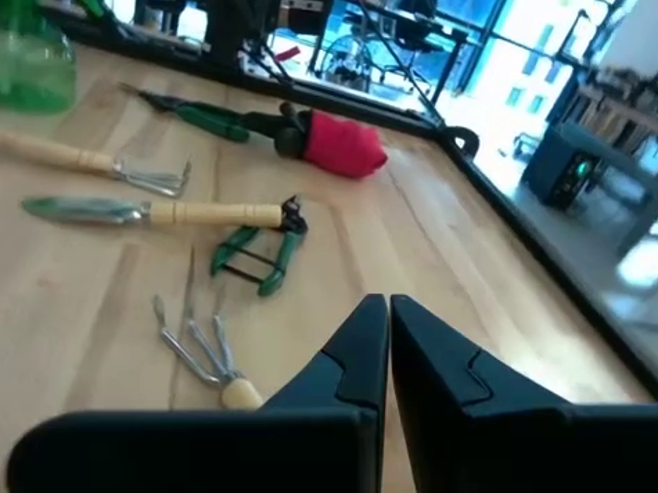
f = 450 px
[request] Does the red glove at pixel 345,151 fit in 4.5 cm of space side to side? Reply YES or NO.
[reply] NO.
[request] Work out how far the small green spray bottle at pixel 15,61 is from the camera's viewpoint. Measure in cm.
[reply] Approx. 38 cm.
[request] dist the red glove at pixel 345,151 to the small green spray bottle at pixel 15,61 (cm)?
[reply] Approx. 31 cm.
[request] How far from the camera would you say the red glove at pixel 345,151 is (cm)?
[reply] Approx. 50 cm.
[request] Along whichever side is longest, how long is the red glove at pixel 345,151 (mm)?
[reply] Approx. 89 mm.
